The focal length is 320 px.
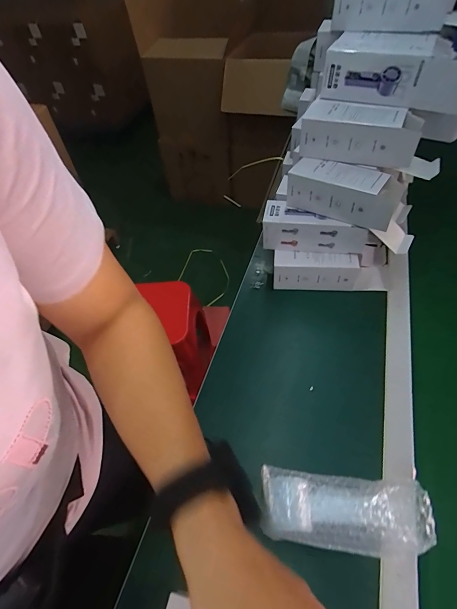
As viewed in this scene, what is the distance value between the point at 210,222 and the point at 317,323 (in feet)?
4.937

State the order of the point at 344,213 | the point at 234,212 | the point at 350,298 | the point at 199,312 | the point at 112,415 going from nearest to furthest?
the point at 112,415, the point at 344,213, the point at 350,298, the point at 199,312, the point at 234,212

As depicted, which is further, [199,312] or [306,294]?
[199,312]

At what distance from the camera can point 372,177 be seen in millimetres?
565

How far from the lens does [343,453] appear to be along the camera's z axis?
695 mm

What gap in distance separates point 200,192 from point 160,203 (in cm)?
34.3

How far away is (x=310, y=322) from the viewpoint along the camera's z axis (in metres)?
0.710

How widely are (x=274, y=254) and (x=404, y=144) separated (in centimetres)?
28.1

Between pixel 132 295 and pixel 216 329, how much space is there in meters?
1.052

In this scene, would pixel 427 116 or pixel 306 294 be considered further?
pixel 306 294

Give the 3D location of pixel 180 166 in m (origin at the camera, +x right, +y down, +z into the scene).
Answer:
(-0.298, -0.859, 1.997)

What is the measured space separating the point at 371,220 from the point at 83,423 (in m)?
0.528

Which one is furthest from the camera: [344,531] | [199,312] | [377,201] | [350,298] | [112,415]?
[199,312]

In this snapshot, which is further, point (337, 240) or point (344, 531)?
point (337, 240)

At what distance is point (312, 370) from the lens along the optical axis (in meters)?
0.739

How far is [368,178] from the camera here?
569 mm

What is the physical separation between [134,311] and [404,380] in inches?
22.36

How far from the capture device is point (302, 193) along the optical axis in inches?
23.22

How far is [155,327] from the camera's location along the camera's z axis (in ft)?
1.042

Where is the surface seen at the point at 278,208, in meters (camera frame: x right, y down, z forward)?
(0.098, -0.188, 0.629)

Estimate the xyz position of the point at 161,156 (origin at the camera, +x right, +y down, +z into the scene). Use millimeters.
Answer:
(-429, -945, 2046)

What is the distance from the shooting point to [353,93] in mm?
560

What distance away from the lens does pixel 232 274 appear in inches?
71.60
